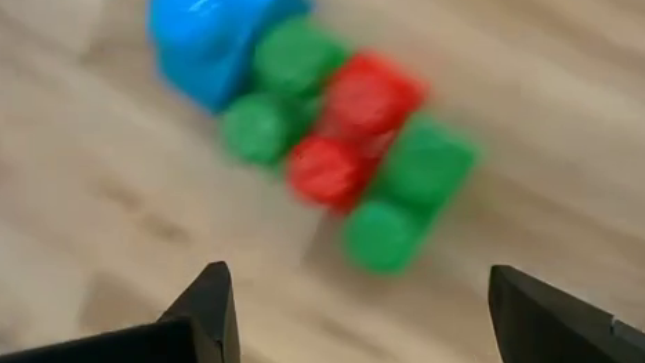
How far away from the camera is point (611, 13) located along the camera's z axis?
0.164m

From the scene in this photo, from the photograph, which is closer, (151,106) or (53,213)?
(151,106)

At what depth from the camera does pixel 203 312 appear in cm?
7.7

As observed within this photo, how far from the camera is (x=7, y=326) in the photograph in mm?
275

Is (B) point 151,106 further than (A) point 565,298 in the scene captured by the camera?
Yes

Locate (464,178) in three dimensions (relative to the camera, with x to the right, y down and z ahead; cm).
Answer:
(6.1, -0.1, 18.7)

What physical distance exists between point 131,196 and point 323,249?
10.5 centimetres

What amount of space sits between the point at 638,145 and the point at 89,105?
10.06 inches

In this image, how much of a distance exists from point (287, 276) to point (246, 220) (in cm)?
3.4

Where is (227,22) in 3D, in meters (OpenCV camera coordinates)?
(-0.034, -0.057, 0.170)

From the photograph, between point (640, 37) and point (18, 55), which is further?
point (18, 55)

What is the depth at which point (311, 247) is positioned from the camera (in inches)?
8.35

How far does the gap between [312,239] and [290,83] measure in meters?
0.076

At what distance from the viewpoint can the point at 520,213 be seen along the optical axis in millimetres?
181

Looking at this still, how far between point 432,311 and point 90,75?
0.670 feet

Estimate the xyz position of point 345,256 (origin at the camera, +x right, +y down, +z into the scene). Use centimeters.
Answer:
(1.1, 3.5, 20.7)

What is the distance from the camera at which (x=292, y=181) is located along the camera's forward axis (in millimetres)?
174

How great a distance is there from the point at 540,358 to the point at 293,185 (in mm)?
115

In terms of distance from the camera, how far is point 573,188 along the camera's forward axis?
6.83 inches

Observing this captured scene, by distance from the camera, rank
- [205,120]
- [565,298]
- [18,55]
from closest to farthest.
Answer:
[565,298] → [205,120] → [18,55]

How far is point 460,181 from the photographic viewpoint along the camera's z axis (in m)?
0.169

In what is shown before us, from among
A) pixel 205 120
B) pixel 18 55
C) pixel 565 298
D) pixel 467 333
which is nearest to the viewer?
pixel 565 298

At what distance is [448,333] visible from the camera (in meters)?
0.195
